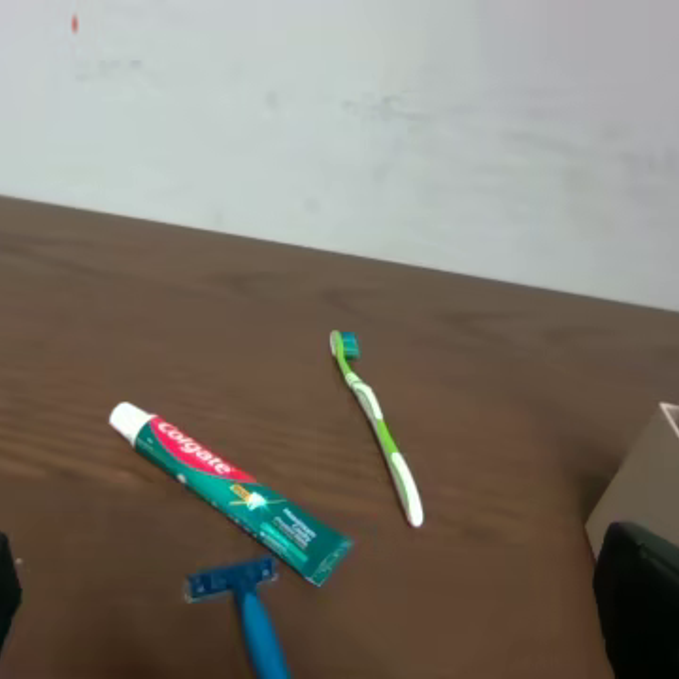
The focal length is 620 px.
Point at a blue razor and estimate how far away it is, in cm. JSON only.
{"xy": [238, 578], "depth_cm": 28.1}
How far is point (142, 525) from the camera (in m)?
0.30
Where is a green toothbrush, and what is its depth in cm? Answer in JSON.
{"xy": [344, 342], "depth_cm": 45.3}
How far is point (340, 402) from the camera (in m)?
0.41
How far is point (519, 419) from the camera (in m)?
0.43
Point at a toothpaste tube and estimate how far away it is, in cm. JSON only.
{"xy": [310, 546], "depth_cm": 29.2}
